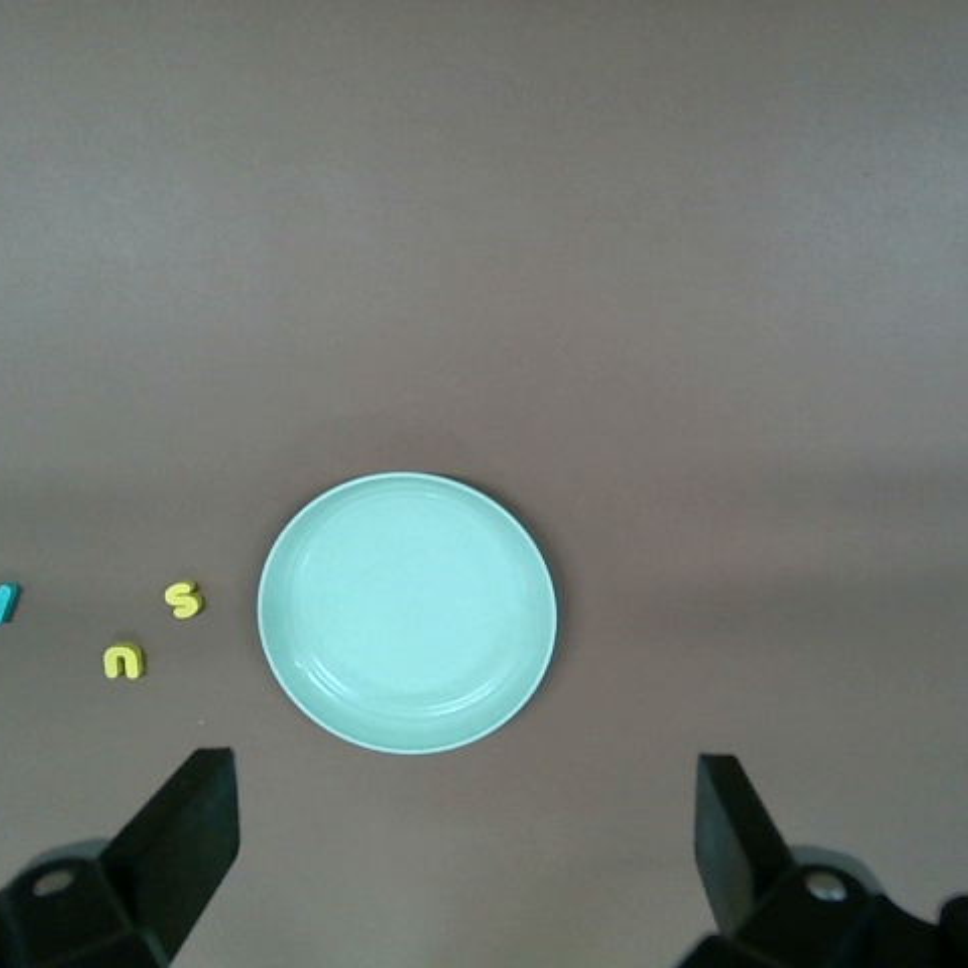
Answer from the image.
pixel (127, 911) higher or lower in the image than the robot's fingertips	Lower.
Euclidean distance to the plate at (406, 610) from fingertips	38.2 centimetres.
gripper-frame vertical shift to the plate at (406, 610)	Down 6.8 centimetres.
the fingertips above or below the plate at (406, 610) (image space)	Below.
